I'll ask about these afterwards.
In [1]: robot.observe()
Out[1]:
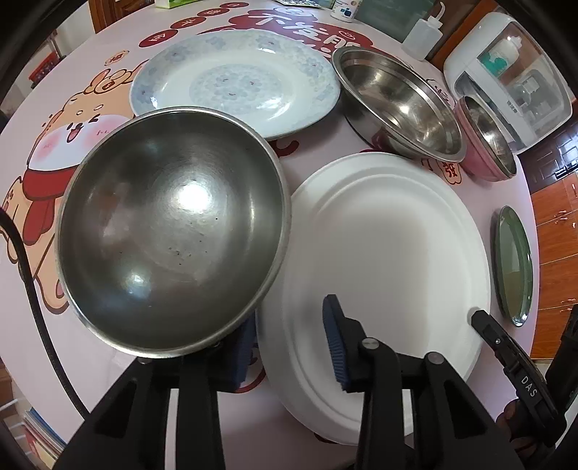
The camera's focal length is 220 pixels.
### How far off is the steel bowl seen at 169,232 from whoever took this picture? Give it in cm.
9.5

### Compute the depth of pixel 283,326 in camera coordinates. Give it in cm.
11.3

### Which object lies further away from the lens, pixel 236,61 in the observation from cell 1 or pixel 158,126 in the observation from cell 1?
pixel 236,61 in the observation from cell 1

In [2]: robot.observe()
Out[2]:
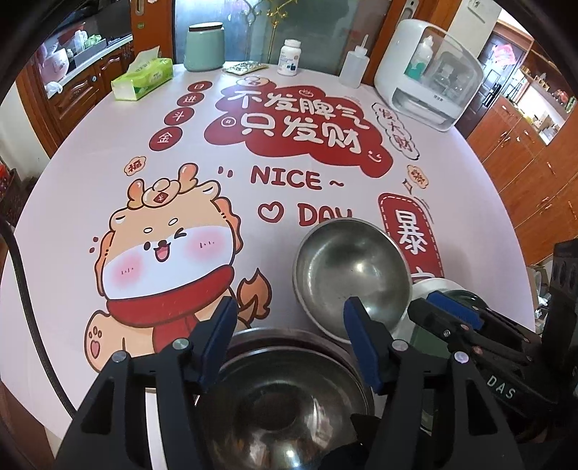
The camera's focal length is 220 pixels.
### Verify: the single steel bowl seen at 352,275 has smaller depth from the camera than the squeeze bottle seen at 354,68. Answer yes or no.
Yes.

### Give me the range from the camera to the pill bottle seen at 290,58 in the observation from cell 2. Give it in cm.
39.7

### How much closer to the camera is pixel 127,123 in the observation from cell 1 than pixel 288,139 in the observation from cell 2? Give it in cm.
24.1

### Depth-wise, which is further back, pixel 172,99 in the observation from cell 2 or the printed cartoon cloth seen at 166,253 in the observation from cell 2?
pixel 172,99 in the observation from cell 2

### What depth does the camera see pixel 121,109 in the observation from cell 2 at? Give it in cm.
31.0

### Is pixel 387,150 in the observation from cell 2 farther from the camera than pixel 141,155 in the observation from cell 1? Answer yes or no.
Yes.

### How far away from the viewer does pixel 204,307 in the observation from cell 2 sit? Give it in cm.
19.3

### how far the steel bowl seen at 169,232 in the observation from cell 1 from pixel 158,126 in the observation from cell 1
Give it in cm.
5.3

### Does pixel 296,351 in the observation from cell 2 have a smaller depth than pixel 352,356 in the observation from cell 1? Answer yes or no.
No.

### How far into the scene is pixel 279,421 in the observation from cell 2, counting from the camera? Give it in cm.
13.8

